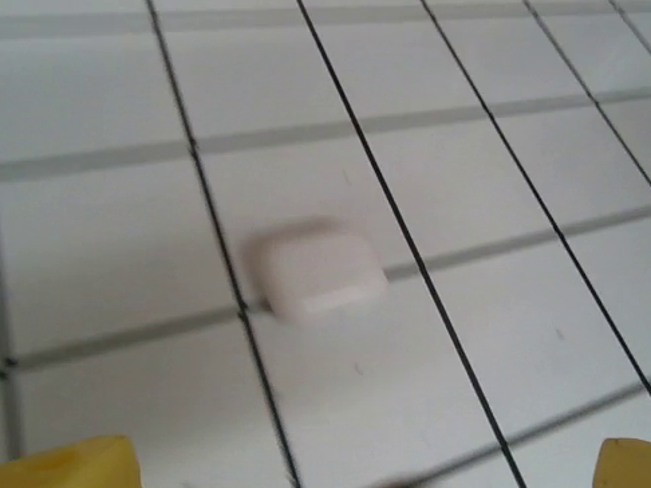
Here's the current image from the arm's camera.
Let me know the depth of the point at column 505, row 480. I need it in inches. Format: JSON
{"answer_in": 9.3}
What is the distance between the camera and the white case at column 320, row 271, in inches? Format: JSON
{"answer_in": 10.0}
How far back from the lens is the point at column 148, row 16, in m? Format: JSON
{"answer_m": 0.341}
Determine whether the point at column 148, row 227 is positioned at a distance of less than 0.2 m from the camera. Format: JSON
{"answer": false}
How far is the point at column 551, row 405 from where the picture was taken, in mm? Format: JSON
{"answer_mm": 261}
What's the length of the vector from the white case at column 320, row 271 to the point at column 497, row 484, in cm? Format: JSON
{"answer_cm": 12.9}
